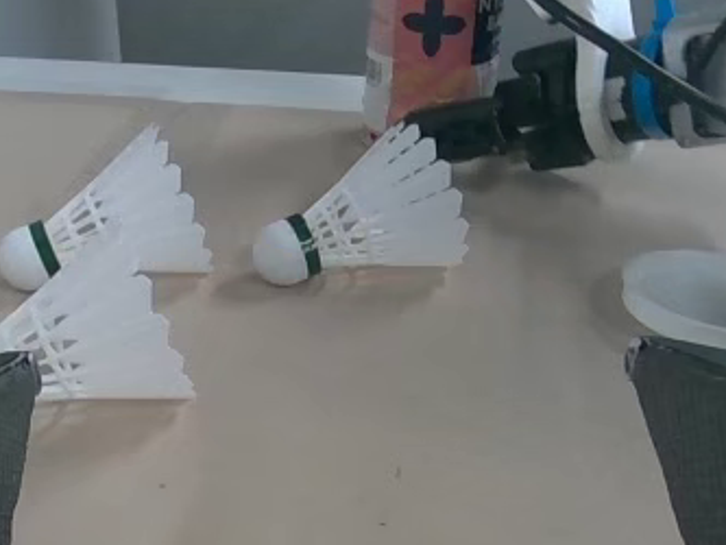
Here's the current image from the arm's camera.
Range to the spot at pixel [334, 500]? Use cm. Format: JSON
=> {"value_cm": 24.2}
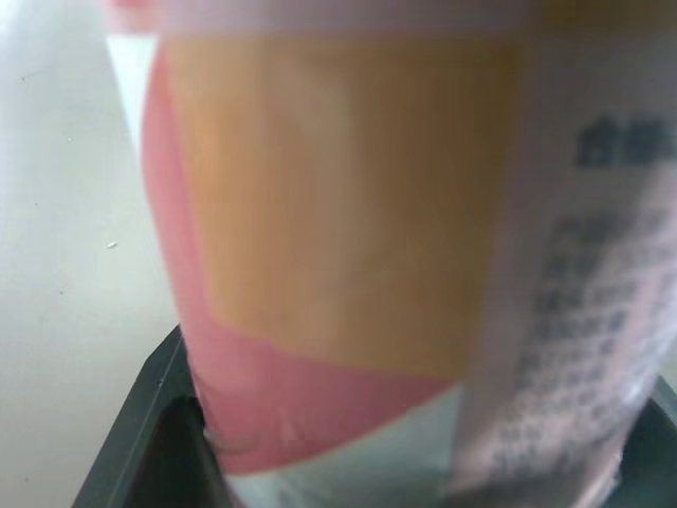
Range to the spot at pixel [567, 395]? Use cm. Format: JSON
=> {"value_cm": 5.5}
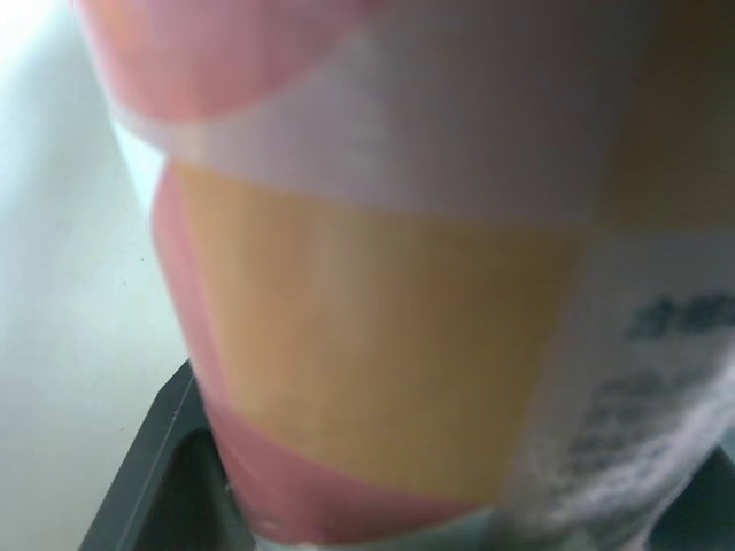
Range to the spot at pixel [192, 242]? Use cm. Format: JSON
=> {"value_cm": 6.0}
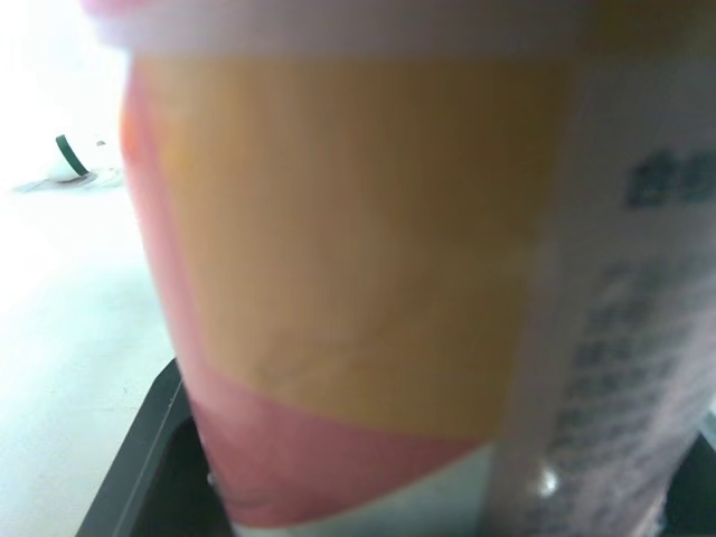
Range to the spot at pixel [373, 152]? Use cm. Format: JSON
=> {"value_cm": 4.6}
